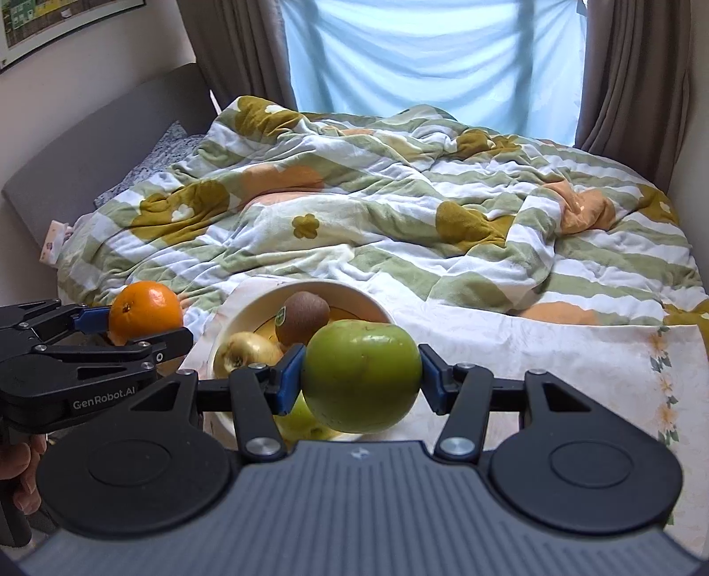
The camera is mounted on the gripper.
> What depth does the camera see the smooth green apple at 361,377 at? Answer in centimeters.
About 10.8cm.
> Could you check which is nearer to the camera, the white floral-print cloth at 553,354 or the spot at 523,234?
The white floral-print cloth at 553,354.
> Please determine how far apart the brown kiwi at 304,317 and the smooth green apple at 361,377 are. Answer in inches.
About 8.7in.
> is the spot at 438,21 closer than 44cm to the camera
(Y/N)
N.
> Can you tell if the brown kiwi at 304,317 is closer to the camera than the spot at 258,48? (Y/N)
Y.
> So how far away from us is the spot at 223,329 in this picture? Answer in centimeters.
About 33.5cm.
